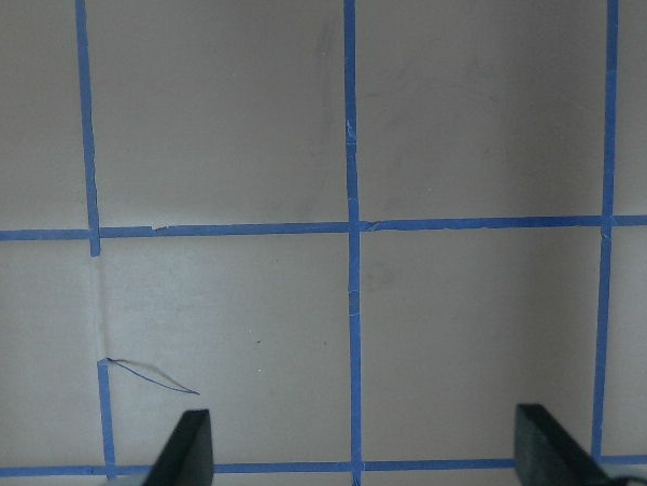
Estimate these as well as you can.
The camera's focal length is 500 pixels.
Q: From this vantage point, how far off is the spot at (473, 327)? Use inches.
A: 19.1 inches
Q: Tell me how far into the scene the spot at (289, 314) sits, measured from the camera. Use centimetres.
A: 48.4 centimetres
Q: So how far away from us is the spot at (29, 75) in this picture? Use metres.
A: 0.459 metres
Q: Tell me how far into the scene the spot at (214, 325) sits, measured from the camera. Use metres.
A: 0.486 metres
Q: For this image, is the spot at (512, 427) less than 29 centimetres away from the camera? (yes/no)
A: no
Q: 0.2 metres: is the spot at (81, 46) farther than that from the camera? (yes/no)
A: yes
